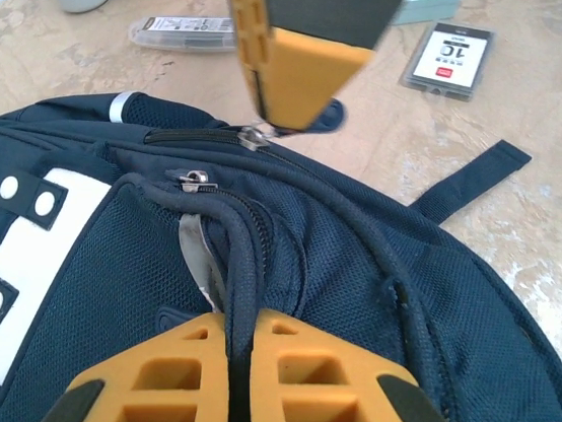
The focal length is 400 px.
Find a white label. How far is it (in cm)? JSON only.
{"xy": [450, 60], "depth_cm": 34.5}
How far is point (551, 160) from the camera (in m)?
0.283
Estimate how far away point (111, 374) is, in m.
0.065
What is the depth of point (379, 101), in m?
0.341
